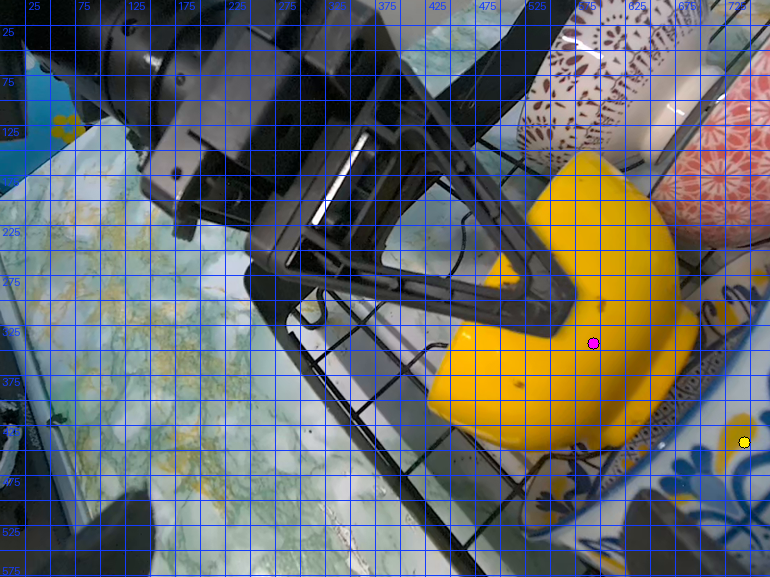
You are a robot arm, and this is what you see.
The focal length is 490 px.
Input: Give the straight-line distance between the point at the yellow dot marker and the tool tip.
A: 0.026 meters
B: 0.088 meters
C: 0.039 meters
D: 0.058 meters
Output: B
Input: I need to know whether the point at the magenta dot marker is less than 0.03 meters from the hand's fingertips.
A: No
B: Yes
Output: A
